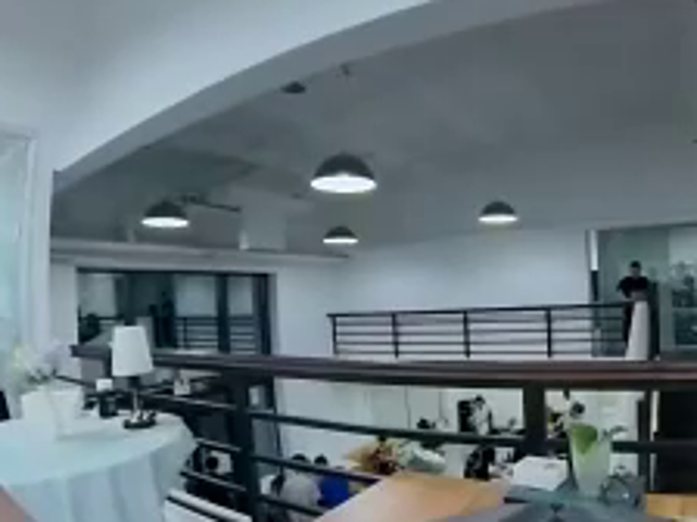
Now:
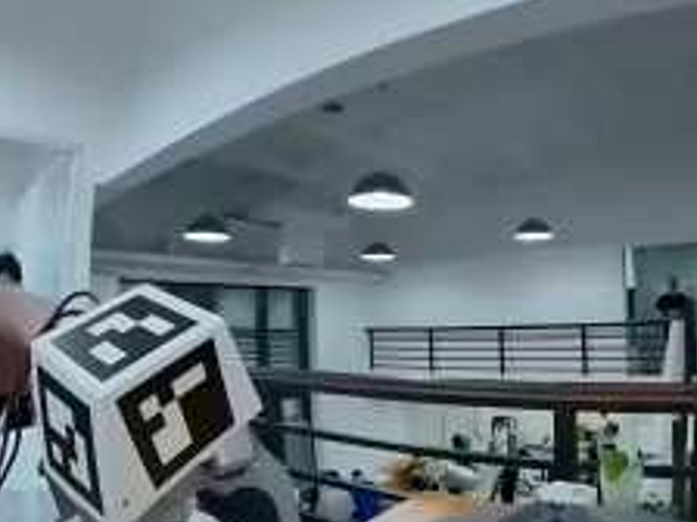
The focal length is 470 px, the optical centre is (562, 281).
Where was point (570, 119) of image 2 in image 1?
[535, 102]
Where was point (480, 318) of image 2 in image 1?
[444, 301]
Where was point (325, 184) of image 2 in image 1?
[286, 167]
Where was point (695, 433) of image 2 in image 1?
[659, 410]
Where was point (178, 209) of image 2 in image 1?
[136, 195]
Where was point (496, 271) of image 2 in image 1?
[460, 255]
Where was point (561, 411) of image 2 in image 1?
[528, 390]
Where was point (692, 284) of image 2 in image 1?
[654, 266]
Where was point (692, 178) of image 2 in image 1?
[655, 162]
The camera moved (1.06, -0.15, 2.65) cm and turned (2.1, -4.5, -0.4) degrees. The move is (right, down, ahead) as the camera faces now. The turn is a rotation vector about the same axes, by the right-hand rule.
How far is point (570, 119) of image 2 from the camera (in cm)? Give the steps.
Same point in image 1: (535, 102)
Lens distortion: too large to triangulate
Depth by eye ~ 515.4 cm
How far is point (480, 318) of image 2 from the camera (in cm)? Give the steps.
Same point in image 1: (444, 301)
Lens distortion: small
With the camera's turn undone = (444, 301) rotated by (-2.1, 4.5, 0.4) degrees = (482, 317)
Disparity in x = 482 - 480 = 2 px, too small to triangulate
Depth by eye ~ 674.5 cm
